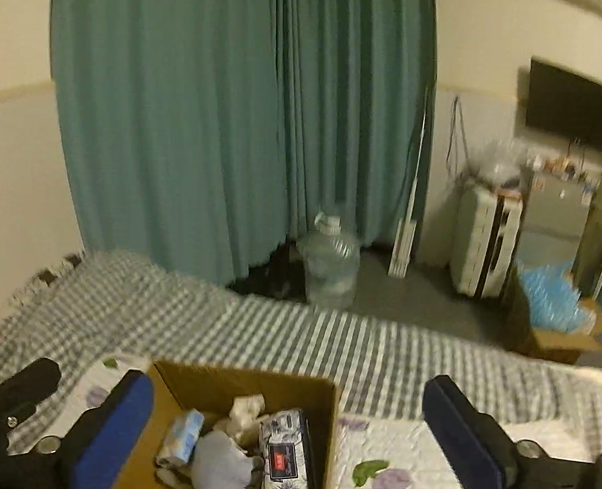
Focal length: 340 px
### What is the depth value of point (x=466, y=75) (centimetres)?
165

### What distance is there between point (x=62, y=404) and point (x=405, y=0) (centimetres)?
233

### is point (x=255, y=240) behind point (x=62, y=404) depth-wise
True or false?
true

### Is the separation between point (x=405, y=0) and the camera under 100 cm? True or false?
false

